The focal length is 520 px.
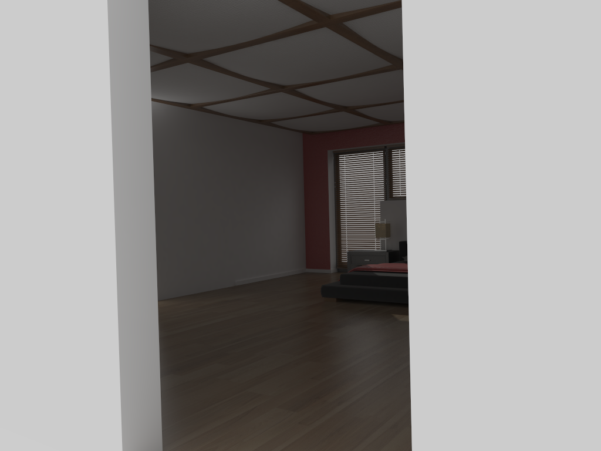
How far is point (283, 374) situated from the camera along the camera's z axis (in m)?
3.28

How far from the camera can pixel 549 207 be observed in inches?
46.0

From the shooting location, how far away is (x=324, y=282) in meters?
7.69

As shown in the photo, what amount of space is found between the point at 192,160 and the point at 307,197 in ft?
8.97

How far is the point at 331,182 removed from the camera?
8.99 metres

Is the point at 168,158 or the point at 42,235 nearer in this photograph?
the point at 42,235

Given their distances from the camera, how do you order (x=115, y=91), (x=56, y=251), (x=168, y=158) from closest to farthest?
(x=115, y=91)
(x=56, y=251)
(x=168, y=158)

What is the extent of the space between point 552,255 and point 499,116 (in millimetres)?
342

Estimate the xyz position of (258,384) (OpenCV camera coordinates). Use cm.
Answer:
(-25, 95, 311)

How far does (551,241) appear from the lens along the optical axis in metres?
1.17

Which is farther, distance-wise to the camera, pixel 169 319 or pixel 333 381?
pixel 169 319

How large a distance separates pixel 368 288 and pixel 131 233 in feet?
13.0

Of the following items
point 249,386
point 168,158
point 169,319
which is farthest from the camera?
point 168,158

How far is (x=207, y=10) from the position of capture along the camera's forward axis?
3.33 meters

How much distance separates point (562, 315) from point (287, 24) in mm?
3126

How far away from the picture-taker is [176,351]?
155 inches

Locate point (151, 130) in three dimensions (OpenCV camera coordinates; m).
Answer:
(-0.62, -0.40, 2.18)

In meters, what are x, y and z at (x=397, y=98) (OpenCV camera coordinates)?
(1.13, -1.49, 6.09)

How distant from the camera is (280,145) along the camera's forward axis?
8.59 meters

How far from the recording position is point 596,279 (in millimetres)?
1123

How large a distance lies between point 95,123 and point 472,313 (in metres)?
1.60

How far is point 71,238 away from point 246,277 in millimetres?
5699

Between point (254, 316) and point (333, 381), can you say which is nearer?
point (333, 381)
